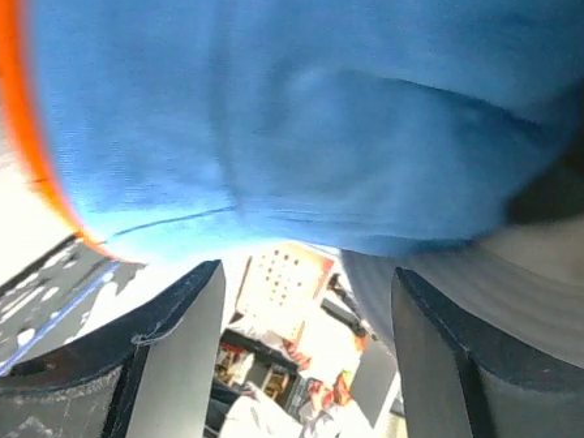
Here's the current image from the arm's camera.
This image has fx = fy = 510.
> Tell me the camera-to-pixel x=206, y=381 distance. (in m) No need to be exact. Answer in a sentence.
From where the picture was taken, pixel x=206, y=381 is about 0.12 m away.
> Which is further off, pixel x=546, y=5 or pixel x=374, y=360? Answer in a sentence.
Looking at pixel x=546, y=5 and pixel x=374, y=360, the one further back is pixel x=374, y=360.
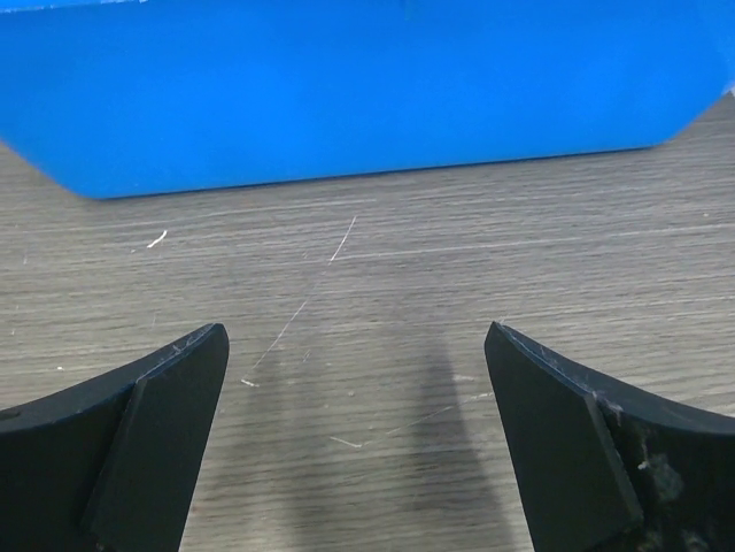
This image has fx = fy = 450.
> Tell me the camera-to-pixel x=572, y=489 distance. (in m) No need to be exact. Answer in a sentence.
From where the picture was taken, pixel x=572, y=489 is about 0.09 m away.
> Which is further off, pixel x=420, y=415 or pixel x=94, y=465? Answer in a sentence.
Looking at pixel x=420, y=415 and pixel x=94, y=465, the one further back is pixel x=420, y=415.
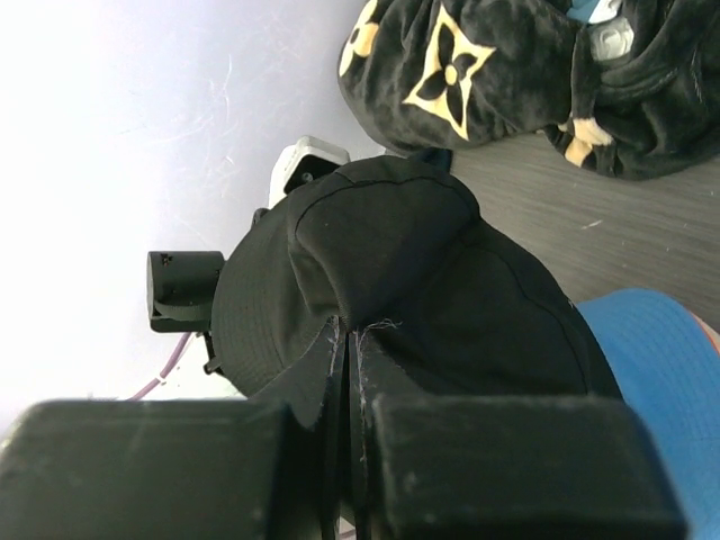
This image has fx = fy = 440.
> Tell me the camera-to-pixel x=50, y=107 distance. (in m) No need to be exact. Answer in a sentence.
From where the picture was taken, pixel x=50, y=107 is about 0.60 m away.
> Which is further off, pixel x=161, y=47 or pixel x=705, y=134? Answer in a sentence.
Looking at pixel x=161, y=47 and pixel x=705, y=134, the one further back is pixel x=161, y=47.
